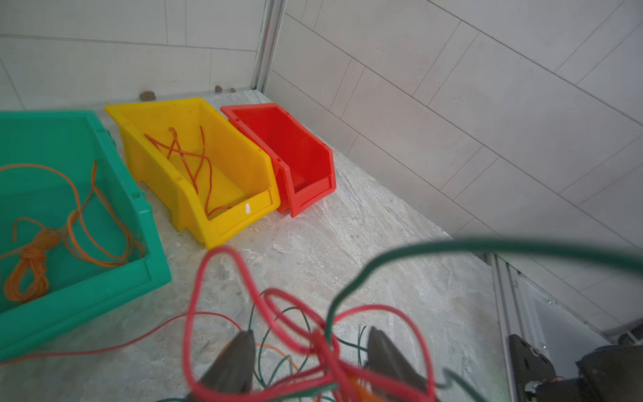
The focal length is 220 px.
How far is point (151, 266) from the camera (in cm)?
19.0
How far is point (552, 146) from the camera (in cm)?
40.4
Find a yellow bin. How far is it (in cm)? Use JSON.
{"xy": [244, 185], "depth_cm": 32.9}
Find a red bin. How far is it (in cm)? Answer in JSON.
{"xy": [300, 155], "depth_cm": 40.0}
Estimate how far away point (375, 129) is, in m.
0.538
